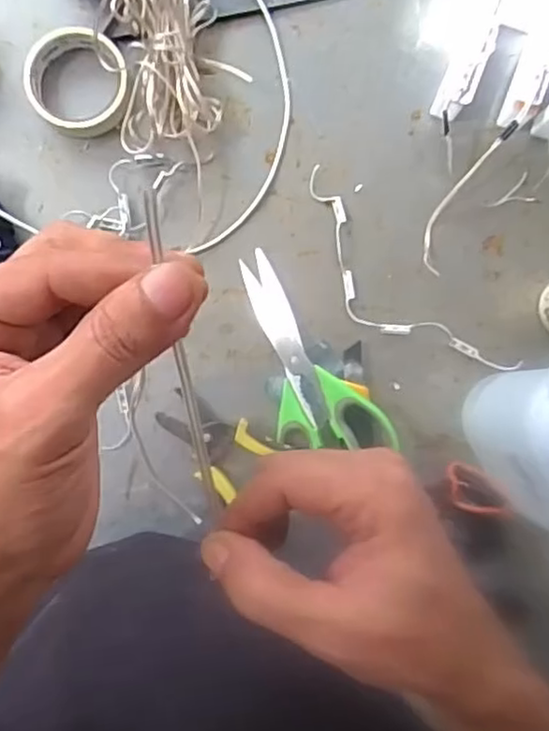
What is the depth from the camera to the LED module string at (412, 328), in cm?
59.6
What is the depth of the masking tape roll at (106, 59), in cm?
59.3
